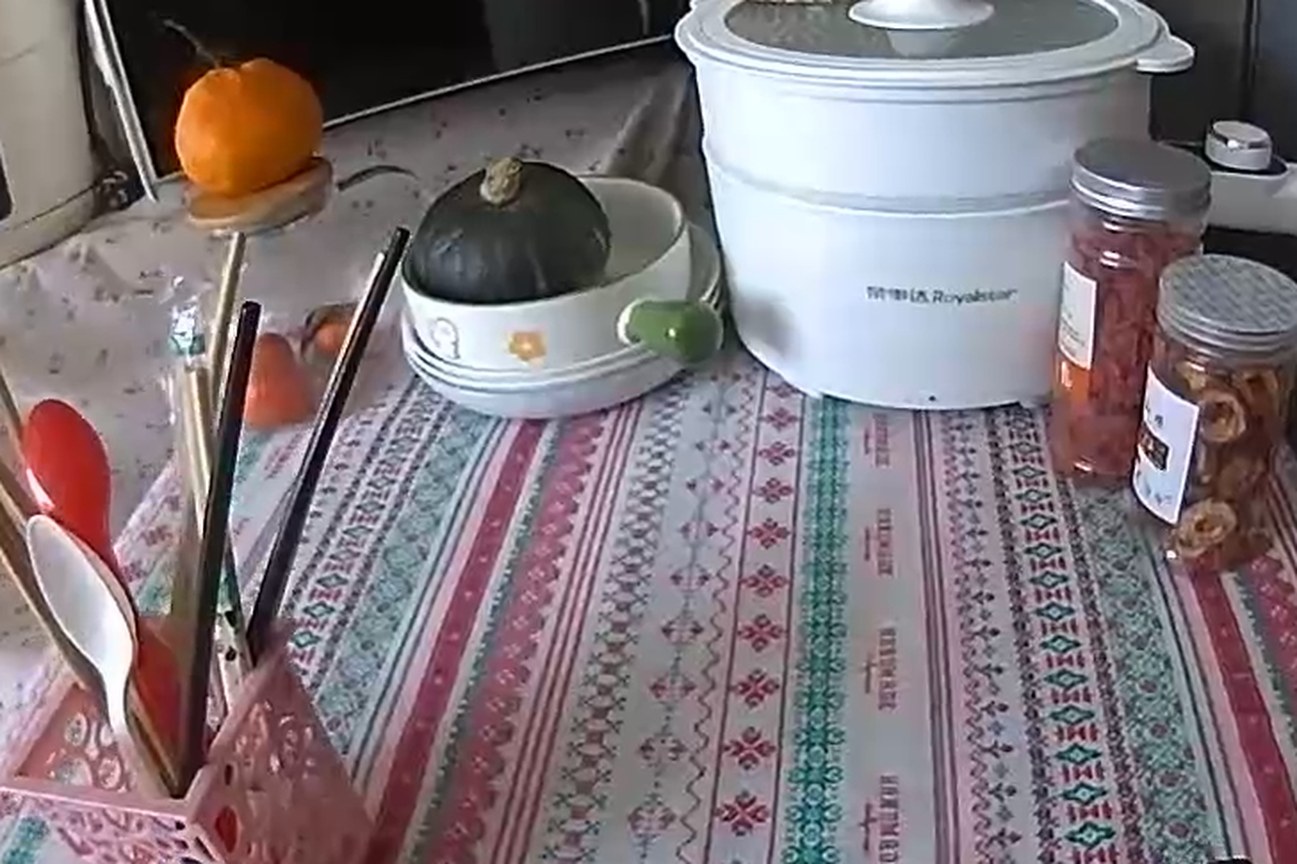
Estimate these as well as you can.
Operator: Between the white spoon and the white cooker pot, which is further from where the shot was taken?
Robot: The white cooker pot
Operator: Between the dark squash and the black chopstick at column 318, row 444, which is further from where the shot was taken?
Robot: The dark squash
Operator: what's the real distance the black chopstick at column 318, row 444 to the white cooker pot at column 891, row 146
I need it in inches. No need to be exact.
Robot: Roughly 10 in
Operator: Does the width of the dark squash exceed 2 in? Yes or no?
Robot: Yes
